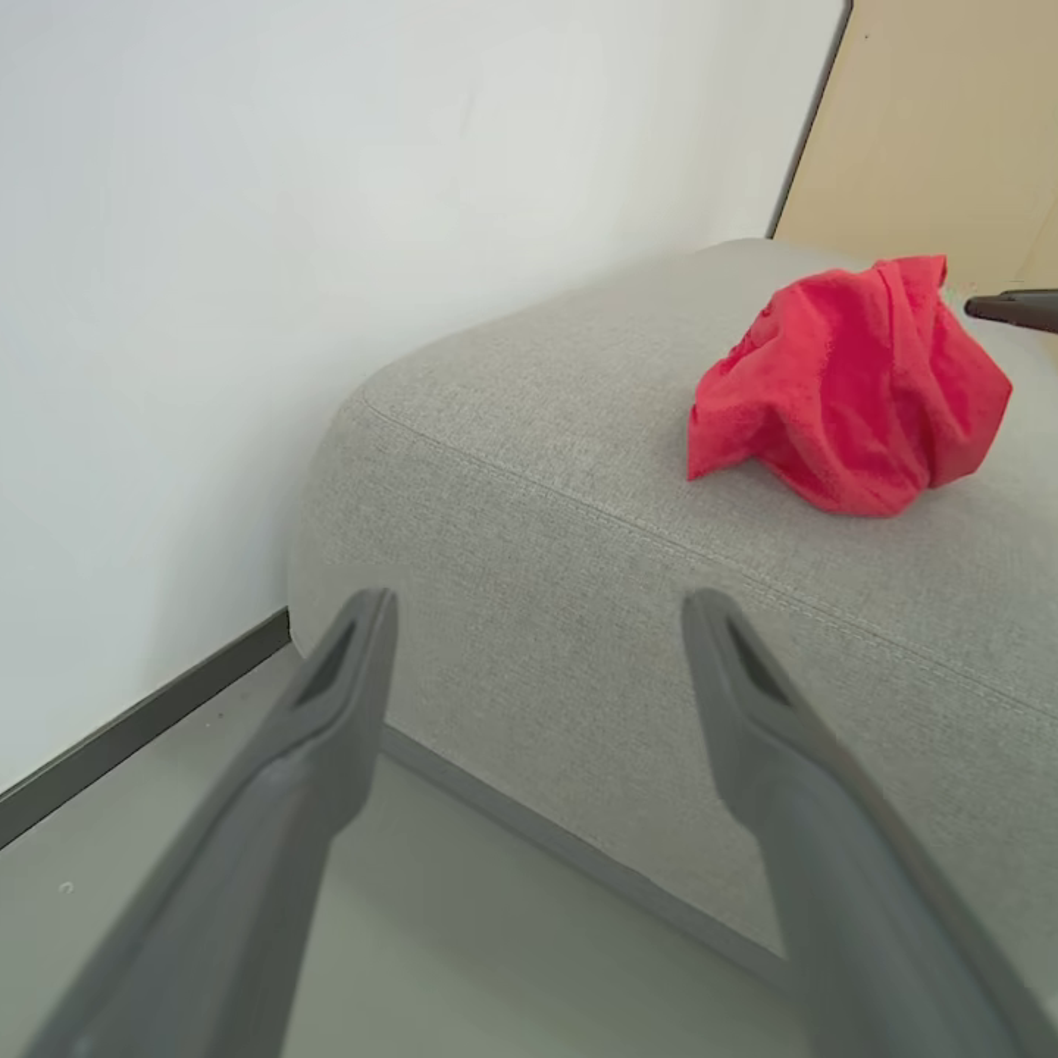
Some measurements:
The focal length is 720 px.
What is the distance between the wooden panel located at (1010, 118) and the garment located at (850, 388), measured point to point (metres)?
Approx. 1.752 metres
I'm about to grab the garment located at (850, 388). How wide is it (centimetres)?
Approx. 15.6 centimetres
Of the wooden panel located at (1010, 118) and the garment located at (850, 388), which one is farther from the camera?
The wooden panel
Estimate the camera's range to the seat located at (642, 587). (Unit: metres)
Approx. 0.383 metres
